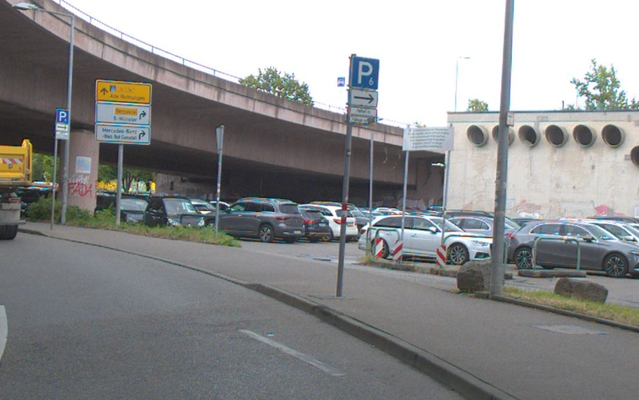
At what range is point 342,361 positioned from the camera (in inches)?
399

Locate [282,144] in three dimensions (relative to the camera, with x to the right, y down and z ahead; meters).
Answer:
(-2.46, -3.48, 70.98)

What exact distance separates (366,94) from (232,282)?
474 centimetres

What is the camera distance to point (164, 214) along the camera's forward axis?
1468 inches

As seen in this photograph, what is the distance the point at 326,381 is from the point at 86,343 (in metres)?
3.39

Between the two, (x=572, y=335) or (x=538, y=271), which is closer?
(x=572, y=335)

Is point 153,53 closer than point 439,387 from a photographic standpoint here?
No

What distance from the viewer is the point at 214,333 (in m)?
12.2

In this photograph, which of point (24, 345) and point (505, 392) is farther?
point (24, 345)

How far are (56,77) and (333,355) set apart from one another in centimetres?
4387

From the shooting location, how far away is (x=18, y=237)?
29.7 meters

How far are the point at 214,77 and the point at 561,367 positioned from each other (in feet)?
164

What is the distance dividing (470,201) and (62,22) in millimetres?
25379

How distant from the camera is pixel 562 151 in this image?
56.4 m

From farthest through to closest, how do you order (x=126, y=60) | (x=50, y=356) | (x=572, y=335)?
(x=126, y=60), (x=572, y=335), (x=50, y=356)

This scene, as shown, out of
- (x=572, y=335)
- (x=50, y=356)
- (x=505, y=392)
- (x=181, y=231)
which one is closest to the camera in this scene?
(x=505, y=392)

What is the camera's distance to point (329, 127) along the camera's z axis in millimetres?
68168

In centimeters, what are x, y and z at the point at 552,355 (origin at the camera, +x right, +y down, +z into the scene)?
(213, 135, 988)

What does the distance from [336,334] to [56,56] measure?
124ft

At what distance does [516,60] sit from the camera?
15720 millimetres

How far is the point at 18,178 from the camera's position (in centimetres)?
2892

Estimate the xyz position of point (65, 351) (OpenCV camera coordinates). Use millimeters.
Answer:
(-2538, 1441, 10597)

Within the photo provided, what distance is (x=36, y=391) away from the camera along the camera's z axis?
8.46 m
